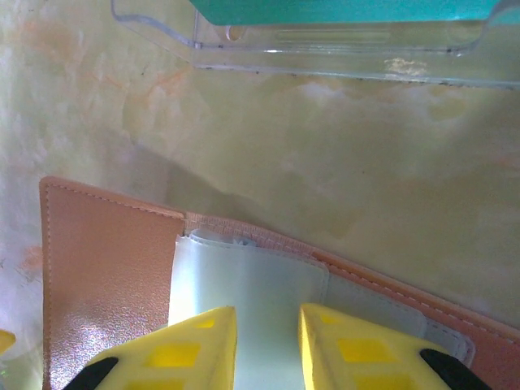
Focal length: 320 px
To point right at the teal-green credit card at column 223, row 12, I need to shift 1 centimeter to the left and 8 centimeters up.
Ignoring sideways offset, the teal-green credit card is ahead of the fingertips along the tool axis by 4 centimeters.
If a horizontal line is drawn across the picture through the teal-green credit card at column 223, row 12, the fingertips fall below it.
